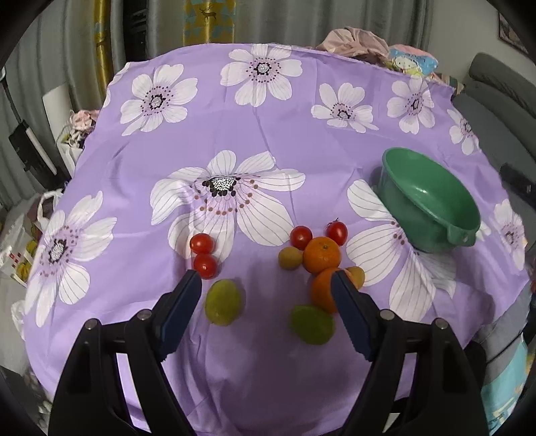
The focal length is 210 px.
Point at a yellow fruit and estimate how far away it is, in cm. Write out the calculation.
Position in the image: (291, 258)
Edge pixels: (278, 258), (302, 258)
Span in the image = 302 - 278 = 24 px
Physical span: about 2.6 cm
Distance from the camera = focal length * physical span / span in the image = 210 * 2.6 / 24 = 22.8 cm
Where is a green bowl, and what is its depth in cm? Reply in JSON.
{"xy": [428, 202], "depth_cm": 31.2}
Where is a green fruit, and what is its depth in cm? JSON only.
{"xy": [224, 298], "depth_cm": 17.0}
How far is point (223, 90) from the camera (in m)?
0.49
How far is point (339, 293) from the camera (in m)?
0.10
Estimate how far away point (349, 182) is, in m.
0.29
